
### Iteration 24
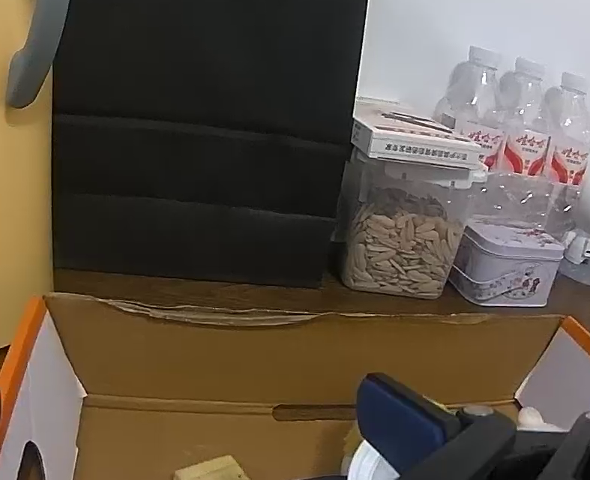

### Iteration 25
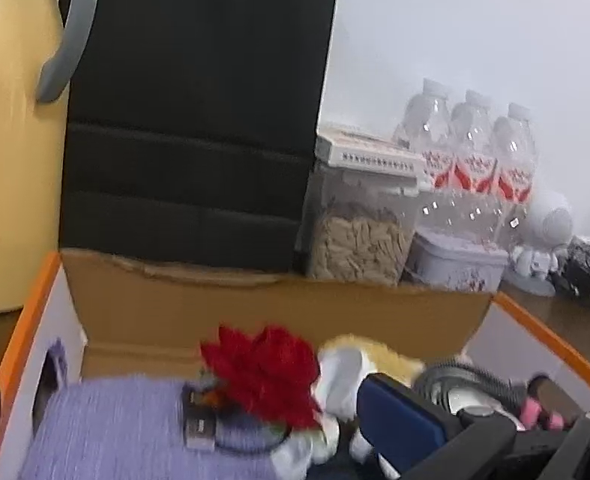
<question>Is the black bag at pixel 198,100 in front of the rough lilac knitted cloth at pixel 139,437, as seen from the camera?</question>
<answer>Nope.</answer>
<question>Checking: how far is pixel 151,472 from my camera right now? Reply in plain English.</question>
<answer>The depth is 19.6 cm.</answer>
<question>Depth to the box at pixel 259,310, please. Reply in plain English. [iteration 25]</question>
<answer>The camera is 37.8 cm from the box at pixel 259,310.</answer>
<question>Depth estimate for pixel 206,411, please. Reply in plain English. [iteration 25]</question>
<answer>It's roughly 23.8 cm from the lens.</answer>
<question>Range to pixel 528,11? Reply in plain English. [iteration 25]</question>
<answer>66.2 cm from the camera.</answer>
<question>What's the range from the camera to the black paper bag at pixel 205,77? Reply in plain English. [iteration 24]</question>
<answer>Estimated at 41.7 cm.</answer>
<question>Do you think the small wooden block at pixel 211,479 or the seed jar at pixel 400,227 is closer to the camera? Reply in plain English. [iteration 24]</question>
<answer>The small wooden block is closest.</answer>
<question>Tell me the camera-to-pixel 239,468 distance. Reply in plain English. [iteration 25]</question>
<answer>Maybe 21.4 cm.</answer>
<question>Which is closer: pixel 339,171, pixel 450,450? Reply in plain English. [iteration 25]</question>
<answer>Pixel 450,450 is closer to the camera.</answer>
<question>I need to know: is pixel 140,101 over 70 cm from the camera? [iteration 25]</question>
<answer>Nope.</answer>
